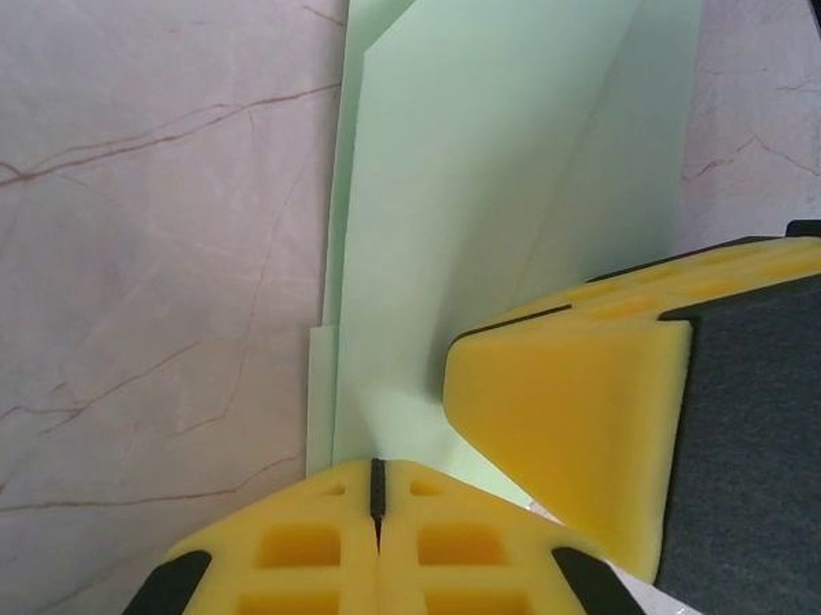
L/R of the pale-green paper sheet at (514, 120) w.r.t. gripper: right
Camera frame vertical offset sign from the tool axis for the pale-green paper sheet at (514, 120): up
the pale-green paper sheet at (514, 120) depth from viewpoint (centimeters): 9.7
